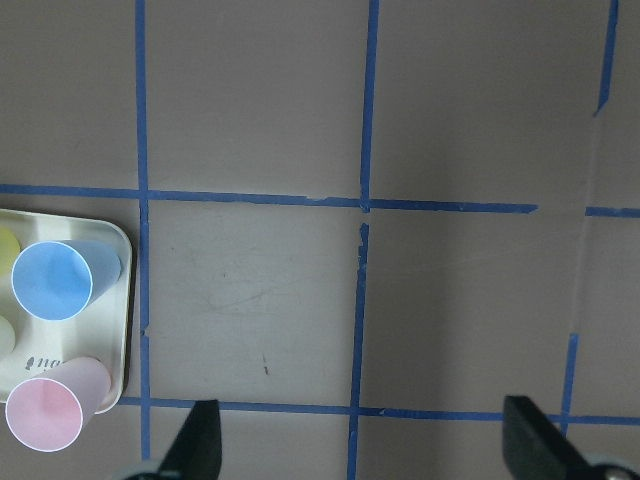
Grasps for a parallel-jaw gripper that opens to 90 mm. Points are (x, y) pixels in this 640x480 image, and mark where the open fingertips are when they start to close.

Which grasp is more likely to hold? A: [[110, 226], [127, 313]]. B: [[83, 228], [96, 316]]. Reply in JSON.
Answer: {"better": "B", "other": "slips"}

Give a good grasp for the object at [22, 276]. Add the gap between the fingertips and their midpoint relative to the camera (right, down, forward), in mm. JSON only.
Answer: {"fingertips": [[50, 232], [88, 316]], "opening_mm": 90, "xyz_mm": [-251, 33, 459]}

